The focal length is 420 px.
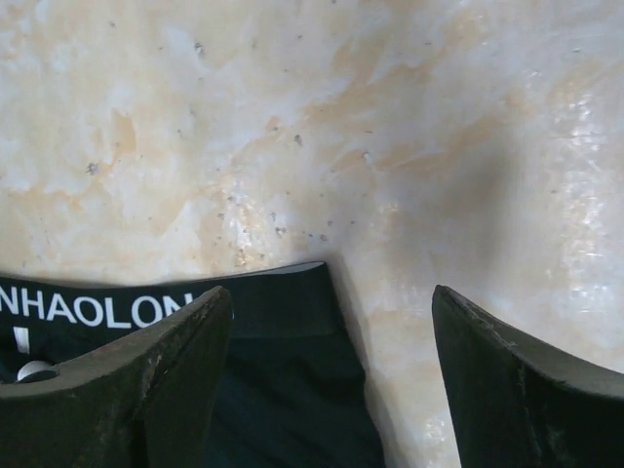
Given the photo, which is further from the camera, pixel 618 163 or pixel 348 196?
pixel 348 196

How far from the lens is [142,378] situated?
0.083 meters

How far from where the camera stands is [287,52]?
167 millimetres

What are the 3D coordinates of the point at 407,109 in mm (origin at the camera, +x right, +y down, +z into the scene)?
(36, -47, 157)

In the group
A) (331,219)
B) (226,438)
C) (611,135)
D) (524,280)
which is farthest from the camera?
(226,438)

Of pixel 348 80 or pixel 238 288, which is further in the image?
pixel 238 288

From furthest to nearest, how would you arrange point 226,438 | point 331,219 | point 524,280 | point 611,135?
point 226,438
point 331,219
point 524,280
point 611,135

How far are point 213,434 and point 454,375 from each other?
15.6 cm

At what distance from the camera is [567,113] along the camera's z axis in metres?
0.138

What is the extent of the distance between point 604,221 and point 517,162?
0.124 feet

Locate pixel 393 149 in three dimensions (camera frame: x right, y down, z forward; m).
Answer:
(0.032, -0.033, 0.163)

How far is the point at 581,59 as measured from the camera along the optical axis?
13.3 cm

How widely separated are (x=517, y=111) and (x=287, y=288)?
0.117 metres

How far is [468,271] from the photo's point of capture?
166 mm

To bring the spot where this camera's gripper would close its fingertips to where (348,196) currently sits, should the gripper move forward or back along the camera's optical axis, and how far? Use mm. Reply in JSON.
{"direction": "forward", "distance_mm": 26}

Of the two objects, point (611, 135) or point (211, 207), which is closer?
point (611, 135)

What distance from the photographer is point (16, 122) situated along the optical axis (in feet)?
0.743

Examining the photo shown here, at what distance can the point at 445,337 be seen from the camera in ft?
0.425

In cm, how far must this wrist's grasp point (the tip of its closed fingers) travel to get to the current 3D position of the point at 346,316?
4.6

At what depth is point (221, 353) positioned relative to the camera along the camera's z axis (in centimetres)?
13.7

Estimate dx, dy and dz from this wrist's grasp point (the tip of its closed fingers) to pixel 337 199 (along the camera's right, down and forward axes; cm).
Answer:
(0.4, -3.6, 2.8)

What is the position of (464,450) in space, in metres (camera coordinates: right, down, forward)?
(0.041, 0.058, 0.109)

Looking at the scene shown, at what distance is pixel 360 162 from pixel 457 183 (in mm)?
39

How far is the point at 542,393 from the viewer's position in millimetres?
67

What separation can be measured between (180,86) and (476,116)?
0.124 metres

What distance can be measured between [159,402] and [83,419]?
2.7cm

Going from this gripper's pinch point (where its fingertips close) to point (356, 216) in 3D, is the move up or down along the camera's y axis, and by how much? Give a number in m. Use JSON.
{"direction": "up", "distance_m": 0.029}
